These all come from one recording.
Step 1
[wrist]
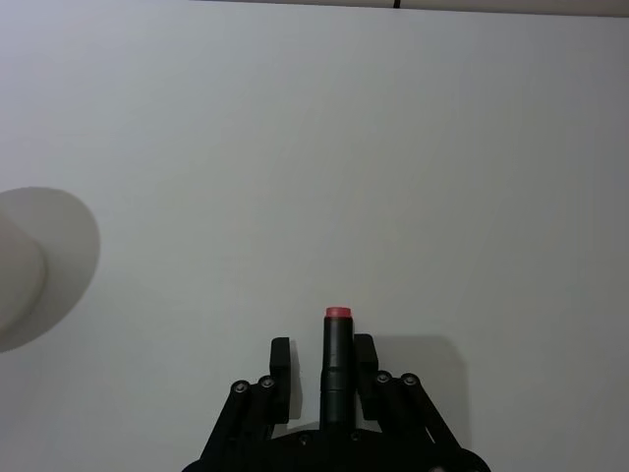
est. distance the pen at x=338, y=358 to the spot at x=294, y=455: 6.0cm.
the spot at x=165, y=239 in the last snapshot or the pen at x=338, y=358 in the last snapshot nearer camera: The pen at x=338, y=358 in the last snapshot.
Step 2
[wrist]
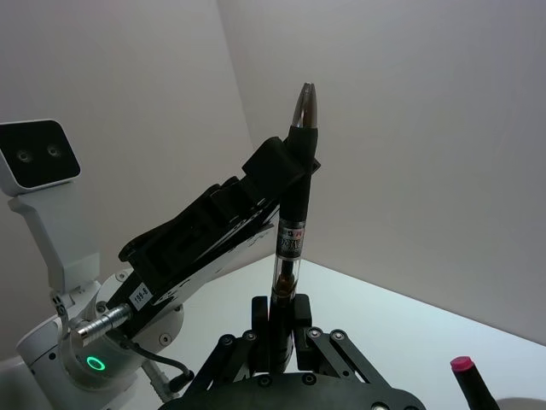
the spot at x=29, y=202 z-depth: 20.8cm.
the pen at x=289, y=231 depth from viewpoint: 13.9cm.
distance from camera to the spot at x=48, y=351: 23.7cm.
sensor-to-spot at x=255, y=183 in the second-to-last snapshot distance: 22.5cm.
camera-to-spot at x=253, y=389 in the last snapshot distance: 9.7cm.
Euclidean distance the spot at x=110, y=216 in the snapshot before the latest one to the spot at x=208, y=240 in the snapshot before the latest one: 5.9cm.
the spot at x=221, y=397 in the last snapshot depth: 9.5cm.
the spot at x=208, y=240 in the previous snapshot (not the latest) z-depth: 21.0cm.
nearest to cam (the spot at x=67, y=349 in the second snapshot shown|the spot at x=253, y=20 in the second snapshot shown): The spot at x=67, y=349 in the second snapshot shown.
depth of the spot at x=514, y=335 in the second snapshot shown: 44.1cm.
